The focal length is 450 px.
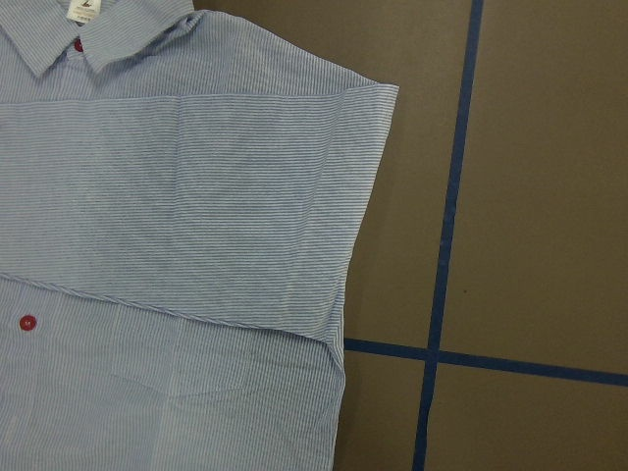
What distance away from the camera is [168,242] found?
0.380m

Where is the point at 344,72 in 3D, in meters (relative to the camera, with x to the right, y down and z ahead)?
(0.026, -0.140, 0.391)

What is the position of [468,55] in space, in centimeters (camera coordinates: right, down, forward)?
(13.4, -15.6, 39.7)

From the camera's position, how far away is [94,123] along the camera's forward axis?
1.267 ft

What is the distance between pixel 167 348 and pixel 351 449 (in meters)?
0.174

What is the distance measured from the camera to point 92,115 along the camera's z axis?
387 millimetres

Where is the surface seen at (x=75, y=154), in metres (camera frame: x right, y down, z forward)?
(-0.203, -0.067, 0.384)

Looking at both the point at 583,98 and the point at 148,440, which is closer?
the point at 148,440

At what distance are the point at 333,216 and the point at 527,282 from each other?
17.5 centimetres

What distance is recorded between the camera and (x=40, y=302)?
1.225ft

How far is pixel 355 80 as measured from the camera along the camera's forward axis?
0.390m

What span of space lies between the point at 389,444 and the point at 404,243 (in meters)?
0.166

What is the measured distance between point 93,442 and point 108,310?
10.6 cm

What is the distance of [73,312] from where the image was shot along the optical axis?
0.374 m

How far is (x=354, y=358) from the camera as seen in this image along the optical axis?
1.242ft

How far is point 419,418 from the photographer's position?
376mm

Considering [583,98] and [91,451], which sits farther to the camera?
[583,98]

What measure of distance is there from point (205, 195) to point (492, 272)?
0.250 meters

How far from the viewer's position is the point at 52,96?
0.387m

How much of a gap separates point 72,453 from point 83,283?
0.453ft
